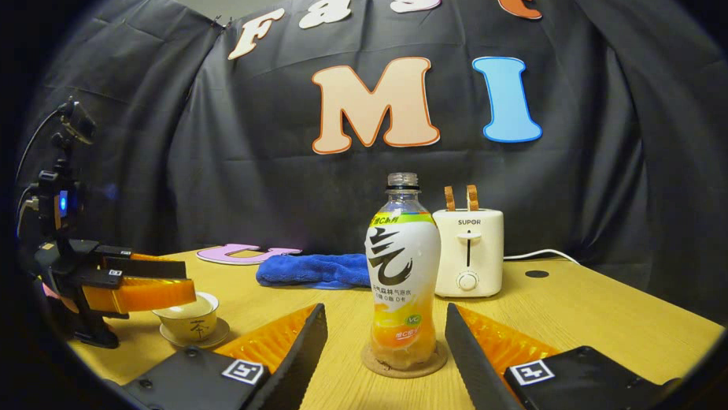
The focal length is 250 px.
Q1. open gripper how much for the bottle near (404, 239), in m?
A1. 0.059 m

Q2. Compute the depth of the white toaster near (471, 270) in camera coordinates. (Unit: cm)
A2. 42.0 cm

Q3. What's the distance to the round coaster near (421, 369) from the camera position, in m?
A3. 0.204 m

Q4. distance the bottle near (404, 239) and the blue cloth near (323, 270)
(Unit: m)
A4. 0.360 m

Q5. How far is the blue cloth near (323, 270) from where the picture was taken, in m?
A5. 0.496 m

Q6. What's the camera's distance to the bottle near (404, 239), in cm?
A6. 19.9 cm

